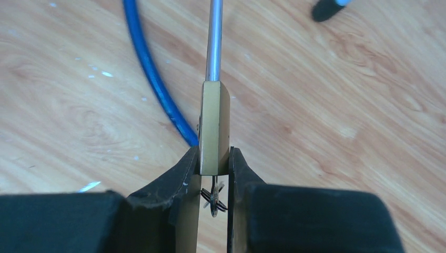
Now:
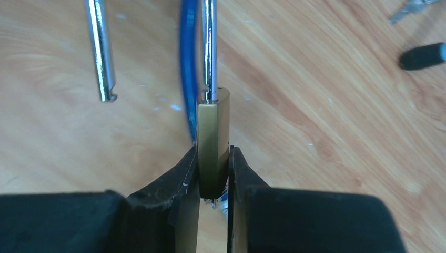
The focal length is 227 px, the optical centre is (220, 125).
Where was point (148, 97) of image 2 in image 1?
[83, 67]
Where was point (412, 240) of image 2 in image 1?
[353, 183]
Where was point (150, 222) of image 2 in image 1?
on the gripper
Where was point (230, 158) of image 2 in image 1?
on the gripper
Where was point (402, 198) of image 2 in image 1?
[337, 143]
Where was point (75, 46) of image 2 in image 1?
[20, 32]
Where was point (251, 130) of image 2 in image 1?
[175, 88]
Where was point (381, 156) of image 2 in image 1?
[307, 104]
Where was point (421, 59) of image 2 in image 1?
[323, 9]
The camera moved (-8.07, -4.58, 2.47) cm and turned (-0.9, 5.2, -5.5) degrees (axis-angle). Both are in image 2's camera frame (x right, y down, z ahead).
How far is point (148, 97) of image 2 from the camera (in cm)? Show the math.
In image 1: (83, 67)
Lens distortion: small
Corrected for the turn = (83, 67) rotated by (0.9, -5.2, 5.5) degrees = (59, 45)
Parallax in x = 59 - 148 = -89 px
Pixels from centre = 59 - 220 = -161 px
Depth = (focal length × move right - pixels from centre × move ahead) / parallax = (227 × (-8.07) - (-161) × 2.47) / (-89) = (-1831.89 - (-397.67)) / (-89) = -1434.22 / (-89) = 16.1 cm
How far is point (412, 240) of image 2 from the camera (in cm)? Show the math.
In image 1: (353, 183)
Lens distortion: small
Corrected for the turn = (353, 183) rotated by (0.9, -5.2, 5.5) degrees = (321, 188)
Parallax in x = 321 - 412 = -91 px
Pixels from centre = 321 - 220 = 101 px
Depth = (focal length × move right - pixels from centre × move ahead) / parallax = (227 × (-8.07) - 101 × 2.47) / (-91) = (-1831.89 - 249.47) / (-91) = -2081.36 / (-91) = 22.9 cm
